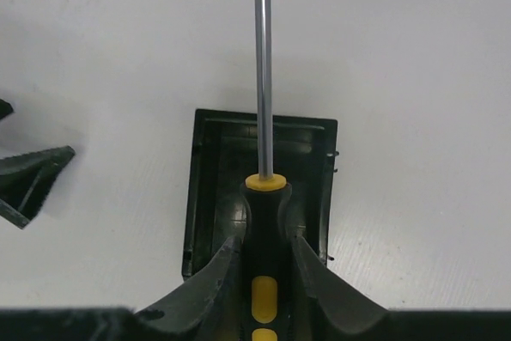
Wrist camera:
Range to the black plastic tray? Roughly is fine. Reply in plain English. It's 38 centimeters away.
